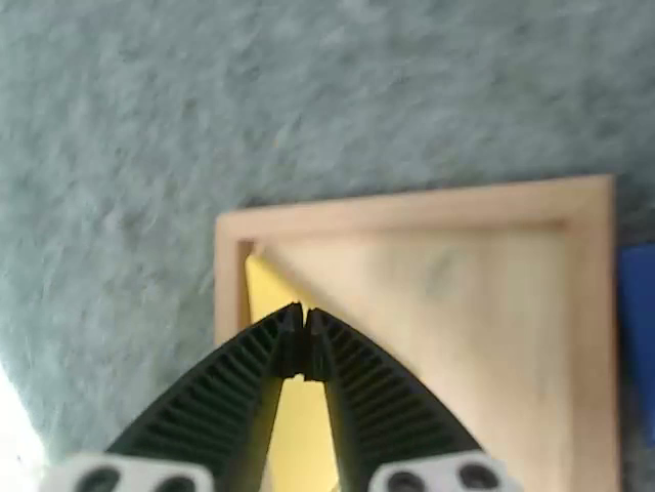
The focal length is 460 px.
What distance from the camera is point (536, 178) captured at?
13.0 cm

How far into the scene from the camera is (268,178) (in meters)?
0.172

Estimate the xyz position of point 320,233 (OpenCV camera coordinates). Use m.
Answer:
(-0.001, -0.002, 0.151)

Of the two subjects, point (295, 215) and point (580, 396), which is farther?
point (295, 215)

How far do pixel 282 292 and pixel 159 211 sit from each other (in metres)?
0.073

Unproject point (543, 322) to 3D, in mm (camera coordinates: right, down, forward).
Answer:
(58, 22, 123)

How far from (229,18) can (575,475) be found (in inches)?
7.37

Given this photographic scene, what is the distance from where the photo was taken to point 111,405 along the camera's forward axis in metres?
0.192

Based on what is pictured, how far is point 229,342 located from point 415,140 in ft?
0.277

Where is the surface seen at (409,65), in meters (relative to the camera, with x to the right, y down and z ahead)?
(0.028, -0.056, 0.148)

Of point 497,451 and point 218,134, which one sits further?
point 218,134

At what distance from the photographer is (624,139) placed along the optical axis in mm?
121

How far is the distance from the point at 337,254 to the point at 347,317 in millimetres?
20

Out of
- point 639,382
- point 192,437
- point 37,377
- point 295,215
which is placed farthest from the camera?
point 37,377

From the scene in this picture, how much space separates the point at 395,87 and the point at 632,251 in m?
0.082

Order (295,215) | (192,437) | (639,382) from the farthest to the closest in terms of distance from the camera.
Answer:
1. (295,215)
2. (639,382)
3. (192,437)

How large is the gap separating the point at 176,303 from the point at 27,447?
0.382 ft

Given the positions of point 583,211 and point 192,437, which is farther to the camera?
point 583,211

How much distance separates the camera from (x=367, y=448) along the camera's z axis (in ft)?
0.263

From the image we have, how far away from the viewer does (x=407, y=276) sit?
0.141 metres

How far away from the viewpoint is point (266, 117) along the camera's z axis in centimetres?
17.4

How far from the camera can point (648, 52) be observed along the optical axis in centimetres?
11.8

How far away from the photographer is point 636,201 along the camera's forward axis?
11.9 cm
